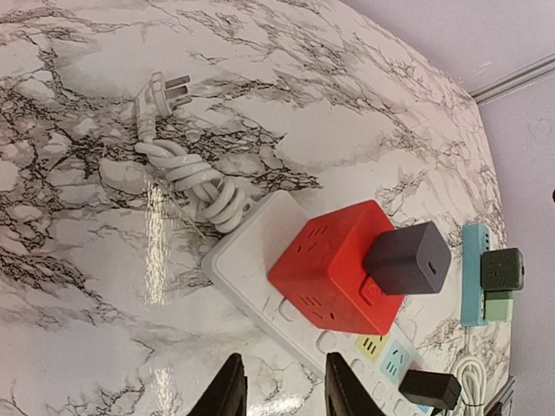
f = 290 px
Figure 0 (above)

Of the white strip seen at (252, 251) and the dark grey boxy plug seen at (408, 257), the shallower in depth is the dark grey boxy plug.
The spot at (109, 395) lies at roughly 14.1 centimeters from the camera.
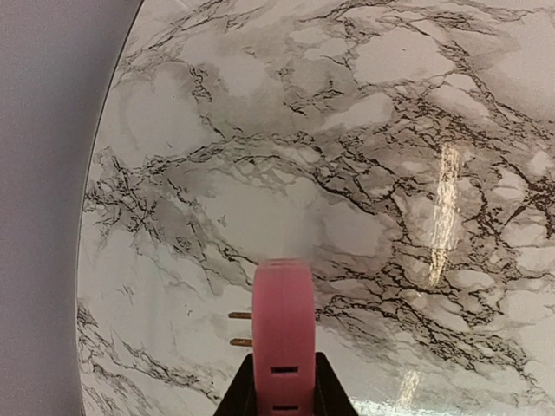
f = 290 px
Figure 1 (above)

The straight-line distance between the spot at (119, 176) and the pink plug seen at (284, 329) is 21.2 centimeters.
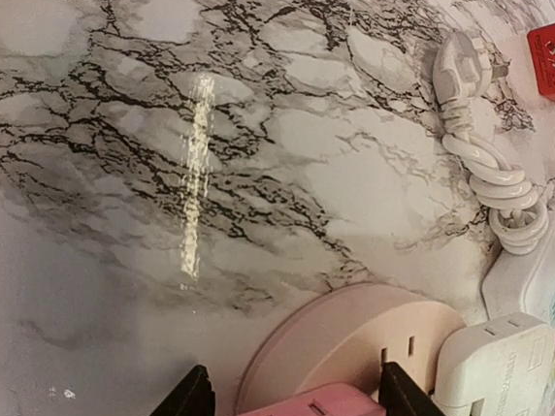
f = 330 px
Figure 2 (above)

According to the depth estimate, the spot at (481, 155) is 12.8 centimeters from the camera.
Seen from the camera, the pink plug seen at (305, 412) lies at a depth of 7.0 centimeters.
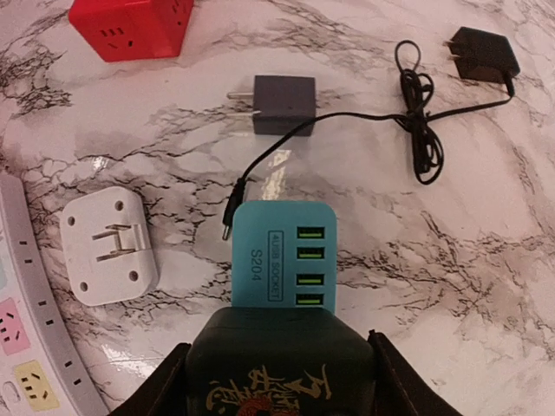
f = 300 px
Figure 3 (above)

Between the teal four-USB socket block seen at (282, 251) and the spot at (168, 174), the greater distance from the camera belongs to the spot at (168, 174).
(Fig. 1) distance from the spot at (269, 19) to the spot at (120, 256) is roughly 21.5 centimeters
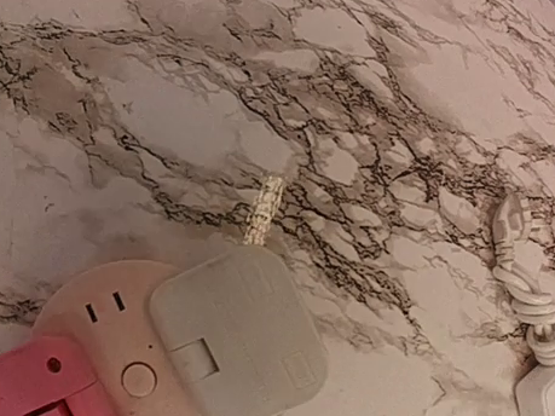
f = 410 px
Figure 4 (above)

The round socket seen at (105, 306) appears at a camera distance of 15.4 centimeters.
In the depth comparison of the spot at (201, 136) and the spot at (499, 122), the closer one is the spot at (201, 136).
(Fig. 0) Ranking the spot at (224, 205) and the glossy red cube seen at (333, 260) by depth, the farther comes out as the spot at (224, 205).
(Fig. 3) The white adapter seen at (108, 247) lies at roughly 15.1 centimeters from the camera.
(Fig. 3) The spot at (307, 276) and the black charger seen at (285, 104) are 8.6 centimeters apart.
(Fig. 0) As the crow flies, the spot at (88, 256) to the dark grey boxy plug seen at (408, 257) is 18.3 centimeters.
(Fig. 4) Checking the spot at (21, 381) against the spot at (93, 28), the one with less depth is the spot at (21, 381).
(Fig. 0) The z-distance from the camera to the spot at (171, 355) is 17.0 centimeters.
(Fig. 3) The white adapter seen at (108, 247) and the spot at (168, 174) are 5.6 centimeters apart.
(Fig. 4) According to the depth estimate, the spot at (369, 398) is 20.7 centimeters from the camera.
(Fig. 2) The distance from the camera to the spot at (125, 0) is 8.5 centimeters.
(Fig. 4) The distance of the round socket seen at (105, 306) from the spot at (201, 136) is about 10.3 centimeters.
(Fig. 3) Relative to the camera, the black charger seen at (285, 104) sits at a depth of 14.8 centimeters.
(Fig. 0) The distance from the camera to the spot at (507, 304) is 31.6 centimeters.
